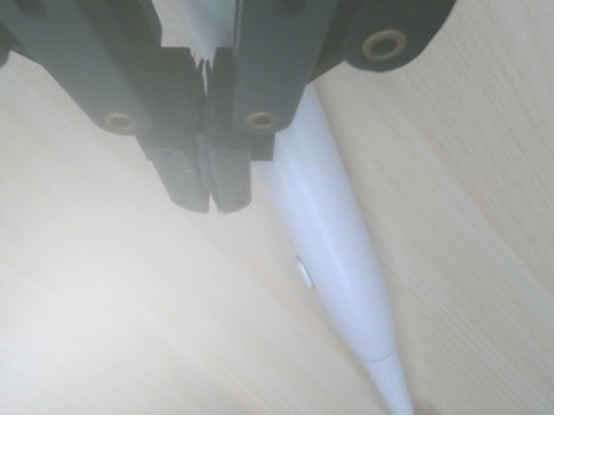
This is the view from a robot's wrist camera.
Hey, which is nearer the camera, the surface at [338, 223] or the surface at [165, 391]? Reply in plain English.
Should be the surface at [338, 223].
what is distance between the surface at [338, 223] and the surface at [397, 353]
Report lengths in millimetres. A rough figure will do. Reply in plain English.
~74mm
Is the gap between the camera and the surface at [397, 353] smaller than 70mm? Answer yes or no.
no
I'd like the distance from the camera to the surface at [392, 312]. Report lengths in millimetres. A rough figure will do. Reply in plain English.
Maybe 158mm.
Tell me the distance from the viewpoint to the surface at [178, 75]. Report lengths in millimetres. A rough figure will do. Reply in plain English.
Estimated at 75mm.
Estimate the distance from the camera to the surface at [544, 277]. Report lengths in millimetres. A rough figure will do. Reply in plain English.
Around 152mm.
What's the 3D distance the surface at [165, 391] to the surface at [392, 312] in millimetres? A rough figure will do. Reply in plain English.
It comes to 112mm.
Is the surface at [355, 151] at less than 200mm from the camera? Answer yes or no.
yes
